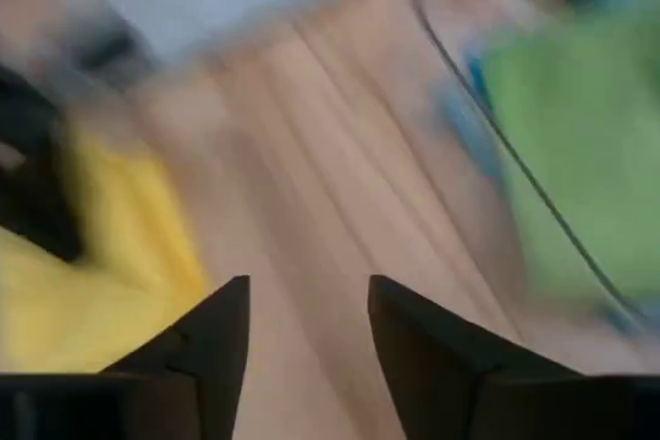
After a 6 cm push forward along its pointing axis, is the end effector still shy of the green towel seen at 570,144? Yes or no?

yes

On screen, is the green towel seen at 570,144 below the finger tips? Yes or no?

no

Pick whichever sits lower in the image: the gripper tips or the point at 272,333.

the point at 272,333

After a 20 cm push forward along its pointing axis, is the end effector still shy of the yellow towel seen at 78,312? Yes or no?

no

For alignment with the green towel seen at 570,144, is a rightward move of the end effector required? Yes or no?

yes

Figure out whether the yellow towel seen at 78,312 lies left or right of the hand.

left

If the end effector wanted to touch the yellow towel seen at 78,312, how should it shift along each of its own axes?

12.4 cm left / 6.9 cm down / 9.4 cm forward

